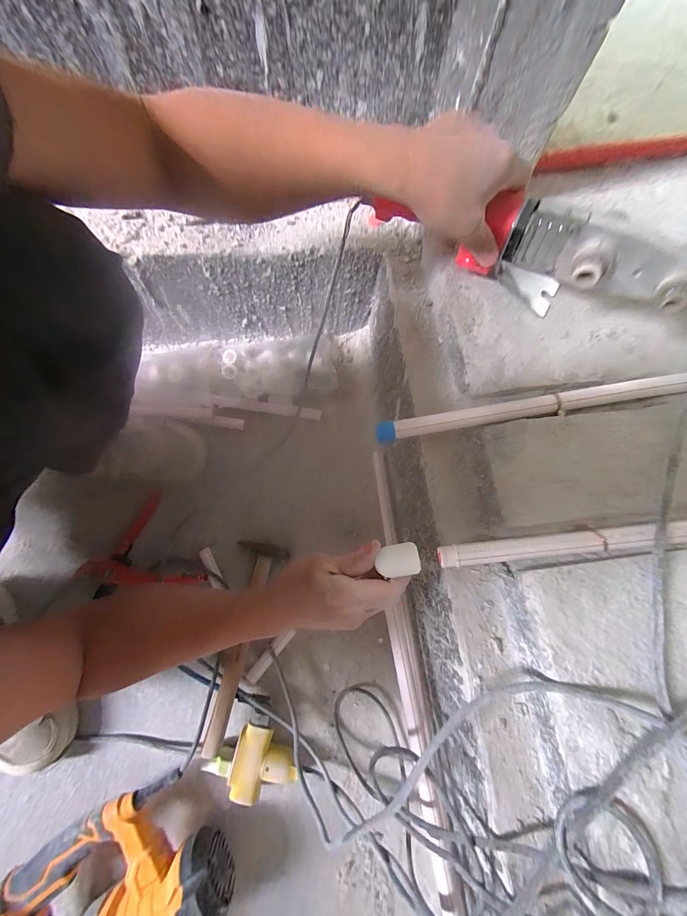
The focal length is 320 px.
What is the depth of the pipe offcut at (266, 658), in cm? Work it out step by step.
Edges: (291, 630), (248, 684)
Real size ≈ 11.3 cm
Size in pixels = sqrt((291 - 248)^2 + (684 - 630)^2) = 69 px
Depth = focal length * real size / size in pixels = 320 * 11.3 / 69 = 52.4 cm
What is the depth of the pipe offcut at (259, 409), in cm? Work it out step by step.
Edges: (210, 400), (322, 414)
Real size ≈ 21.9 cm
Size in pixels = sqrt((322 - 210)^2 + (414 - 400)^2) = 113 px
Depth = focal length * real size / size in pixels = 320 * 21.9 / 113 = 62.0 cm
